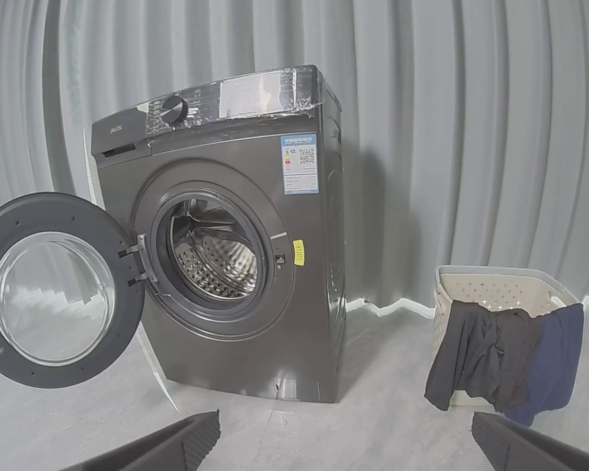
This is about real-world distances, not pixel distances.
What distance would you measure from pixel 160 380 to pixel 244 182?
0.777 meters

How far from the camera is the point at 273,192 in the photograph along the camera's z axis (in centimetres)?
54.6

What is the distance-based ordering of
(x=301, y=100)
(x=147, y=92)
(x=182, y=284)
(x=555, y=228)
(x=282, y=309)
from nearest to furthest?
(x=301, y=100) → (x=282, y=309) → (x=182, y=284) → (x=555, y=228) → (x=147, y=92)

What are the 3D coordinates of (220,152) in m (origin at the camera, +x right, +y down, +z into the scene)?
(-0.149, -0.168, 0.549)

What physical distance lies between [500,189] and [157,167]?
1170 millimetres

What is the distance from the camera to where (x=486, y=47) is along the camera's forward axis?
0.759 meters

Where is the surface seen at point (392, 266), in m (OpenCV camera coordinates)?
(0.398, 0.121, 1.056)

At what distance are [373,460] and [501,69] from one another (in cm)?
132.1

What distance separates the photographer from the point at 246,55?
100.4 cm

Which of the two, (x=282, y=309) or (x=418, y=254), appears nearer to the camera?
(x=282, y=309)

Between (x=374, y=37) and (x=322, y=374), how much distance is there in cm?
112.1

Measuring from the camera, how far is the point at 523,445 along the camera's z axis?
0.160 feet

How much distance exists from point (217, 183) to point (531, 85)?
115.7cm

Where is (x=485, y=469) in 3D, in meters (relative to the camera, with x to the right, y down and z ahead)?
(0.434, 0.543, 0.391)

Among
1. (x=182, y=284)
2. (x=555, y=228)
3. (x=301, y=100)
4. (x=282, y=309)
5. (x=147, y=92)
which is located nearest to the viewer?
(x=301, y=100)

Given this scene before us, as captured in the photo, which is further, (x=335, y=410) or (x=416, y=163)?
(x=416, y=163)

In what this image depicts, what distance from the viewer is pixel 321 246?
55.2 cm

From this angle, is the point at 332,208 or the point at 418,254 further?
the point at 418,254

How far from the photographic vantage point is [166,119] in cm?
54.0

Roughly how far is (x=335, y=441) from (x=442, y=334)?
398 mm

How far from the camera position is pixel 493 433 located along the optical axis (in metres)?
0.065

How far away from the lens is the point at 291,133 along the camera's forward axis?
504mm

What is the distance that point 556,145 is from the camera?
0.790 metres
